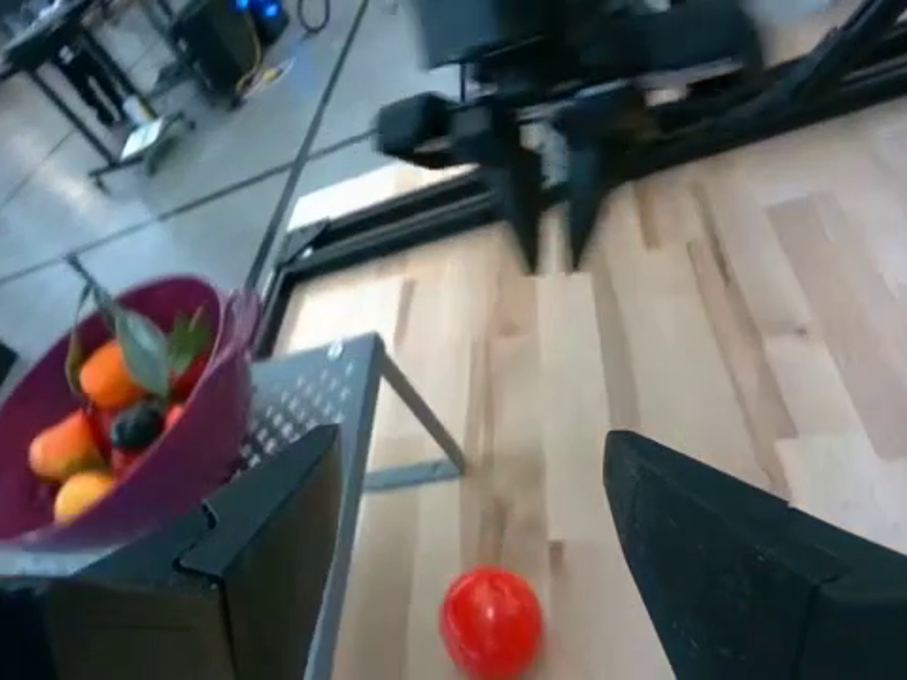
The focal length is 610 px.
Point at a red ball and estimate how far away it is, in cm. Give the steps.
Location: (490, 620)
Opposite edges: (441, 622), (543, 622)
Size in the image = 543 − 441 = 102 px
Physical size ≈ 5.3 cm
Distance = focal length × physical size / size in the image = 610 × 5.3 / 102 = 31.7 cm
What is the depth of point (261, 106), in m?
3.75
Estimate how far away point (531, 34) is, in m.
0.25
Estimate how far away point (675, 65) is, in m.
0.24
